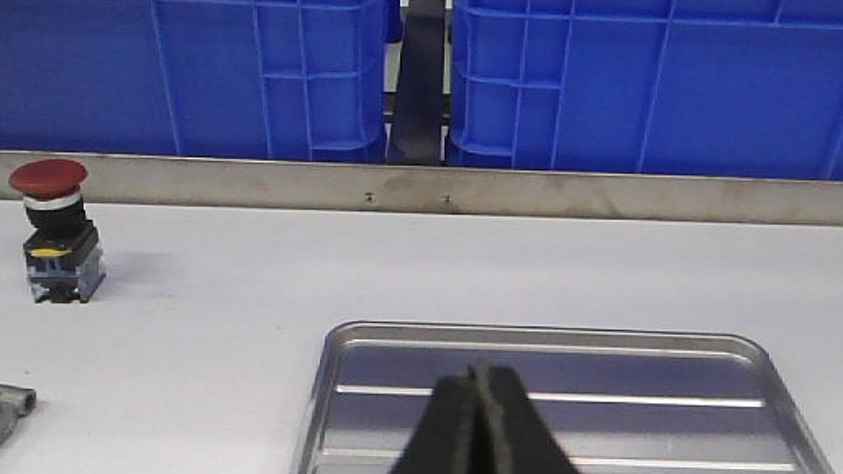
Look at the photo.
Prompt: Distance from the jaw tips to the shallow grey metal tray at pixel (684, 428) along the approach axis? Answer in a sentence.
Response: In the pointing direction, the distance still to close between the jaws and the shallow grey metal tray is 23.2 cm.

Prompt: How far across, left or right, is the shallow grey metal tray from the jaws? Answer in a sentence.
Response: The side offset from the fingertips to the shallow grey metal tray works out to 10.2 cm right.

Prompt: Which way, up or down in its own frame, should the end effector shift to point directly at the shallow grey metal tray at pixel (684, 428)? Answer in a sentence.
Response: In the end effector's frame, the vertical direction toward the shallow grey metal tray at pixel (684, 428) is down.

